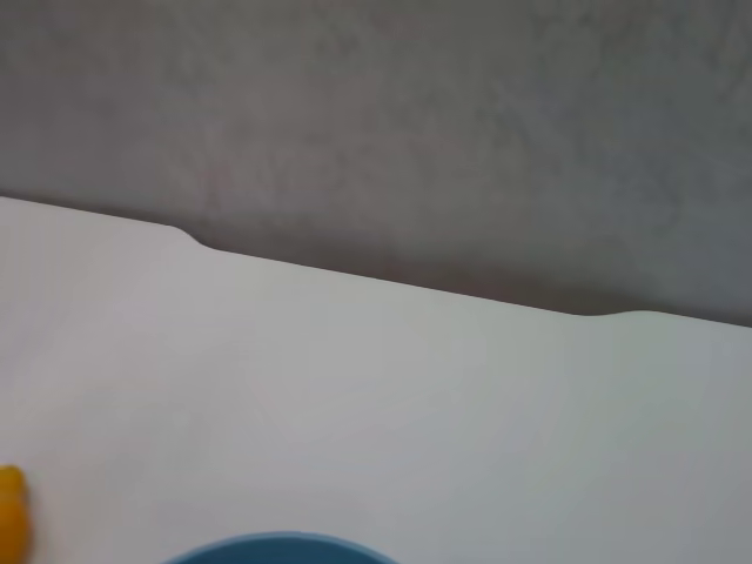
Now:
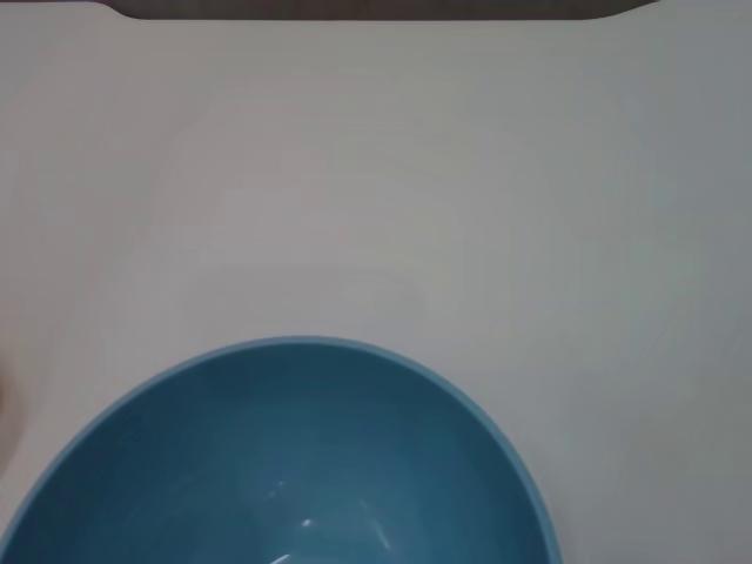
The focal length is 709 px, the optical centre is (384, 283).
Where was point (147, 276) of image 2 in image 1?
[176, 461]
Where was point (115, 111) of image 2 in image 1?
[176, 315]
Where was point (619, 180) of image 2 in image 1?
[591, 448]
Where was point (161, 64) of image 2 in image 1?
[222, 284]
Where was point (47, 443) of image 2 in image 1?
out of view
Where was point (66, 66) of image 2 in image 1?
[142, 272]
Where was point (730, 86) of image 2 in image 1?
[689, 386]
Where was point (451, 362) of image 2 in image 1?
out of view
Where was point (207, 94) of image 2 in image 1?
[256, 315]
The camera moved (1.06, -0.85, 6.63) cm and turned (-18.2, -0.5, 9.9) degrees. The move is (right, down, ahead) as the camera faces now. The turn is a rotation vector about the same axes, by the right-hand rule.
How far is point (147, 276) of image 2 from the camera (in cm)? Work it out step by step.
In image 1: (176, 461)
Lens distortion: small
With the camera's turn undone = (176, 461) rotated by (18.2, 0.5, -9.9) degrees = (203, 264)
Parallax in x = 203 - 147 = 56 px
Pixels from centre = 203 - 384 = -181 px
Depth = (focal length * move right - pixels from centre * move ahead) / parallax = (709 * 1.06 - (-181) * 6.63) / 56 = (751.54 - (-1200.03)) / 56 = 1951.57 / 56 = 34.8 cm
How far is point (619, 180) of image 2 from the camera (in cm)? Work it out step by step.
In image 1: (591, 448)
Lens distortion: small
With the camera's turn undone = (591, 448) rotated by (18.2, 0.5, -9.9) degrees = (600, 183)
Parallax in x = 600 - 619 = -19 px
Pixels from centre = 600 - 384 = 216 px
Depth = (focal length * move right - pixels from centre * move ahead) / parallax = (709 * 1.06 - 216 * 6.63) / (-19) = (751.54 - 1432.08) / (-19) = -680.54 / (-19) = 35.8 cm
